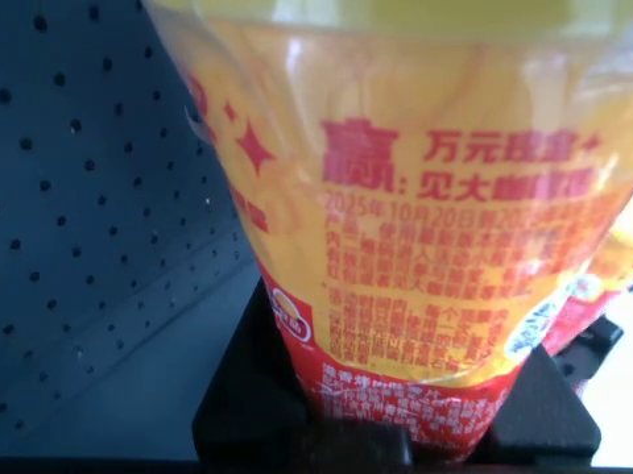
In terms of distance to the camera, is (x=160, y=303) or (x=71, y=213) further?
(x=160, y=303)

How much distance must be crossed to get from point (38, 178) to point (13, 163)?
1.5 centimetres

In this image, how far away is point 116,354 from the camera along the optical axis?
32.9cm

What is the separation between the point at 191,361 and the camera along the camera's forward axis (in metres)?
0.358

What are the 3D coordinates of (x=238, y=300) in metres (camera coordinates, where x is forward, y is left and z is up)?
(0.408, 0.071, -0.059)

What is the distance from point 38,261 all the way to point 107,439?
14.0 cm

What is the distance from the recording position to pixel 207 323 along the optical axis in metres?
0.385

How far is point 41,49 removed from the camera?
216 millimetres

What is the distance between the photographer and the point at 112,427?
0.313m

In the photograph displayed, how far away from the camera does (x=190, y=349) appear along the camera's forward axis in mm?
364

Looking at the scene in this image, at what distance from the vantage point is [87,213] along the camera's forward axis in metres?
0.269

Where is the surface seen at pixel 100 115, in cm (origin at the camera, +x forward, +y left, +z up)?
(25.5, 12.2, 6.9)

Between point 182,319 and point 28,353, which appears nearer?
point 28,353

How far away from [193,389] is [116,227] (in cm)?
13.9

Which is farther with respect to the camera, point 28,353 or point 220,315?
point 220,315

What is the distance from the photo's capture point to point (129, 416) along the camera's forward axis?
319mm

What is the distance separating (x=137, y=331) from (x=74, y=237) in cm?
10.2

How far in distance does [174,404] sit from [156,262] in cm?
10.7

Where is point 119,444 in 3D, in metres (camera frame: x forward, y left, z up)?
(0.307, 0.136, -0.144)

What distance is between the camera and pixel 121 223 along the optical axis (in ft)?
0.963

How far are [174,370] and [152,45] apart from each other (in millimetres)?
236
